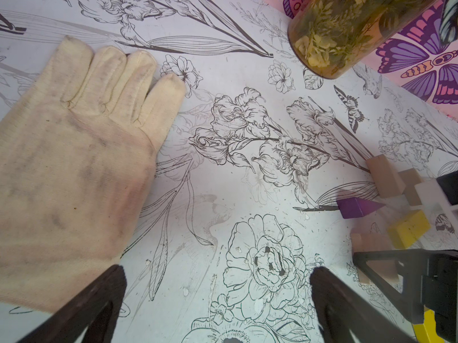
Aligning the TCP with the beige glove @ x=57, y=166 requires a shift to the left.
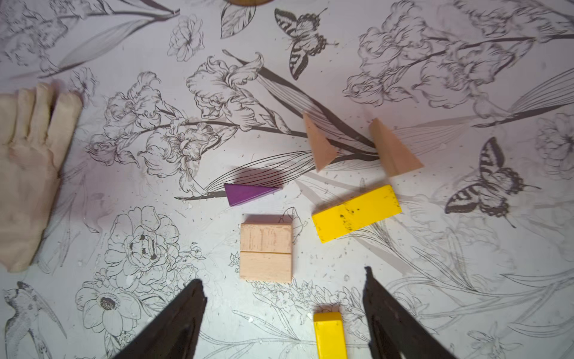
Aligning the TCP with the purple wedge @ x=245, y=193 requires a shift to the left.
